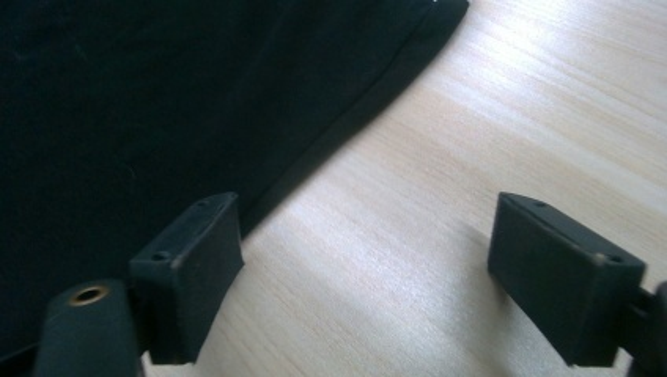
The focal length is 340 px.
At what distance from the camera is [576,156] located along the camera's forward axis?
13.2 cm

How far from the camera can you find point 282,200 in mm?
126

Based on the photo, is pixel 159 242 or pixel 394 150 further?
pixel 394 150

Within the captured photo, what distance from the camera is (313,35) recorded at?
162mm

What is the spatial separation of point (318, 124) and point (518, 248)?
84mm

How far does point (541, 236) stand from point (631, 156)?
0.302ft

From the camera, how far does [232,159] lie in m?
0.132

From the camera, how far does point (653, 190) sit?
125 mm

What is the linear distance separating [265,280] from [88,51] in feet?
0.499

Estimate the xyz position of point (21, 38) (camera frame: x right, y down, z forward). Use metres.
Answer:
(-0.162, -0.078, 0.177)

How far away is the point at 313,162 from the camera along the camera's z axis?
5.02 inches

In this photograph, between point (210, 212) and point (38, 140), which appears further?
point (38, 140)

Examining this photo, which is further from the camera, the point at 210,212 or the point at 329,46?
the point at 329,46

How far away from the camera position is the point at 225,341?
0.114m

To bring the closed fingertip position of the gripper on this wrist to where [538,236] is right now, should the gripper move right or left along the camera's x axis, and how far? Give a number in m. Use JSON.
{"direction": "right", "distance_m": 0.037}

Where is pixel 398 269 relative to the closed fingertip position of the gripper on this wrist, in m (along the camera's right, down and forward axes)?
(0.014, 0.022, 0.008)

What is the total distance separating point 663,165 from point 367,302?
123mm

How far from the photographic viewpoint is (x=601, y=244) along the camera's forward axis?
6.5 cm

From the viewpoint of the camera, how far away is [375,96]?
0.143 meters

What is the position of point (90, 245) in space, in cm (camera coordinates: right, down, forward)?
(-8.3, 2.0, 11.6)

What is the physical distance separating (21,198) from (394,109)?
0.149 metres

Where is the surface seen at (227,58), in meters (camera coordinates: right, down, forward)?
(-0.050, -0.062, 0.163)

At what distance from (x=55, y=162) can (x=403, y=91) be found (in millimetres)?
147

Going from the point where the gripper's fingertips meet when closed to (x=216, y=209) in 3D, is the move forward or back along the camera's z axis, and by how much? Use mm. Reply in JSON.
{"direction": "back", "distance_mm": 28}

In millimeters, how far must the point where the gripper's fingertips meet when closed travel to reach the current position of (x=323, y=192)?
26
